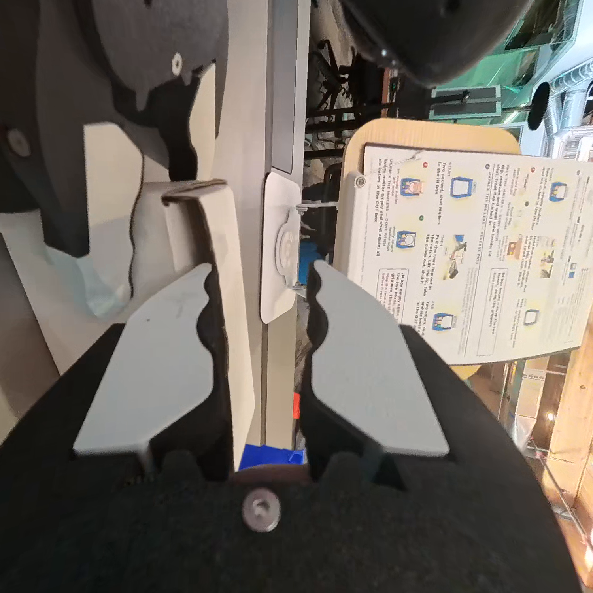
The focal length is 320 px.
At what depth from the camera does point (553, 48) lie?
4602mm

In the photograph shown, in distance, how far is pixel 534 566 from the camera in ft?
0.170

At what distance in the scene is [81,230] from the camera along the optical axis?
0.091 meters

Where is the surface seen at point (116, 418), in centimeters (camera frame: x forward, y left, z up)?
(6.3, 3.8, -2.5)

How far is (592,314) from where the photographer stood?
444.2 cm

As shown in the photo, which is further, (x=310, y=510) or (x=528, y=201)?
(x=528, y=201)

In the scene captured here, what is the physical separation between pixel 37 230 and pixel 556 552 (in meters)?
0.159

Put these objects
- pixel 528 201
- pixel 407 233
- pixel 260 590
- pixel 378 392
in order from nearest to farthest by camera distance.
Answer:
pixel 260 590
pixel 378 392
pixel 407 233
pixel 528 201

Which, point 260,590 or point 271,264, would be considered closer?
point 260,590

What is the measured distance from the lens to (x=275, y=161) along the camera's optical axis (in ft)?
1.544

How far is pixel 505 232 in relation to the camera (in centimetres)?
45.3

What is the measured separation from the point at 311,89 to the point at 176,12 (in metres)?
2.983

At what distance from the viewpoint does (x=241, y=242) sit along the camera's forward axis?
39.3cm

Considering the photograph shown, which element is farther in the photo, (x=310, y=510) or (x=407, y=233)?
(x=407, y=233)

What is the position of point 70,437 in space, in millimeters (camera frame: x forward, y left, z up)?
(59, 45, -28)

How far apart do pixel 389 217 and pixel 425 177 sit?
0.066 metres

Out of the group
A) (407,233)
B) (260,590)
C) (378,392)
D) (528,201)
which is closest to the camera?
(260,590)

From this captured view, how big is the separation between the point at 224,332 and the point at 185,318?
6.1cm

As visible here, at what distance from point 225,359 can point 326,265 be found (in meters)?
0.071

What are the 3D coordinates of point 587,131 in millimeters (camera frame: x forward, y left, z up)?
(3969, -3292, 1900)

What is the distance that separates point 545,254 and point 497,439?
1.729ft

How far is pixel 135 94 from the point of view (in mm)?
89

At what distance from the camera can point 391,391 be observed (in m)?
0.076
